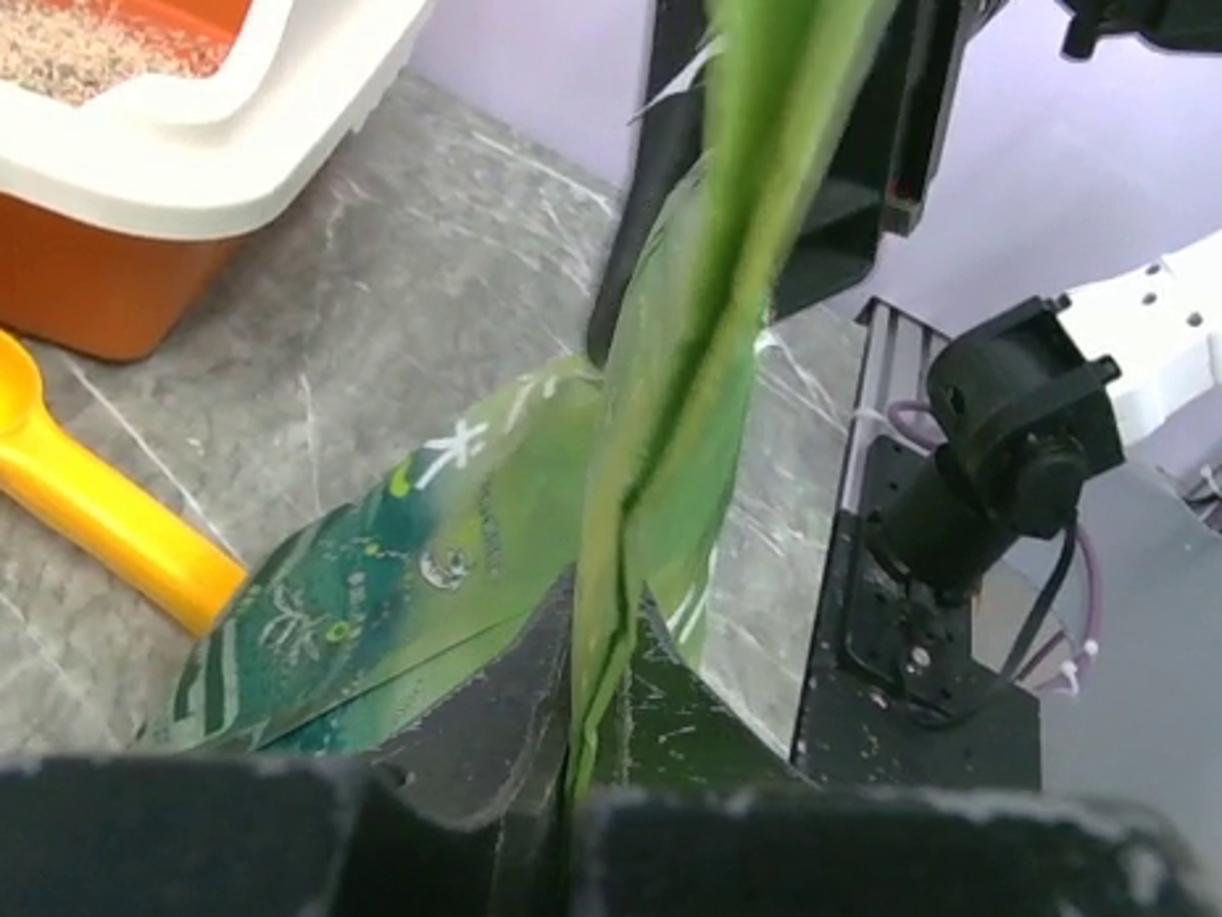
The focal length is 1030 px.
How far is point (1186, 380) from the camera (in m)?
0.447
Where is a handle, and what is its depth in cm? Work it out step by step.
Location: (93, 504)
Edge pixels: (89, 548), (137, 486)
Size in the image = √((137 − 89)² + (548 − 486)²) = 78 px
True size ≈ 2.5 cm
Distance from the camera = focal length × true size ÷ size in the image = 1030 × 2.5 ÷ 78 = 33.0 cm
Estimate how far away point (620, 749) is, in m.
0.084
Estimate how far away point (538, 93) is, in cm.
76.0
